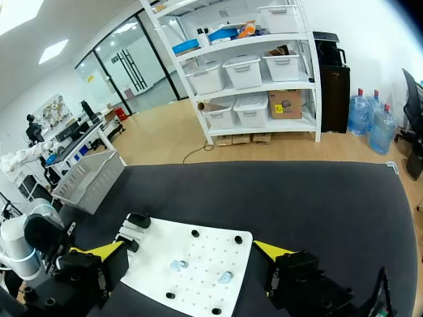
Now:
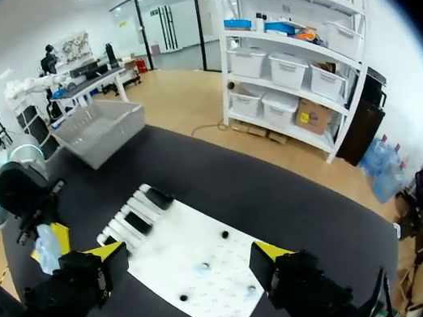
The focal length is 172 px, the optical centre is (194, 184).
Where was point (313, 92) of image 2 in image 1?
[275, 81]
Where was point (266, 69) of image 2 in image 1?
[226, 78]
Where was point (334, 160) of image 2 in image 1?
[322, 136]
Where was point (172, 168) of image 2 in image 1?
[149, 194]
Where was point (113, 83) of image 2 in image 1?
[98, 138]
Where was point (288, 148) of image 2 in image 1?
[276, 143]
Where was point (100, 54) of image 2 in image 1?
[79, 113]
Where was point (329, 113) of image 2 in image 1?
[299, 94]
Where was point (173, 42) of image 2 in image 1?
[141, 82]
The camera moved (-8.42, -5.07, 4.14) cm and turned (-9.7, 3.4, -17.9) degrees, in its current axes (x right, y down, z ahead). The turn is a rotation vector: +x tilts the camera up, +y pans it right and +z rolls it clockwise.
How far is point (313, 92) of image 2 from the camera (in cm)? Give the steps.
In image 1: (275, 81)
Lens distortion: too large to triangulate
Depth by eye ≈ 96.1 cm
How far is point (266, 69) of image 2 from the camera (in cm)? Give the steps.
In image 1: (226, 78)
Lens distortion: too large to triangulate
Depth by eye ≈ 114.1 cm
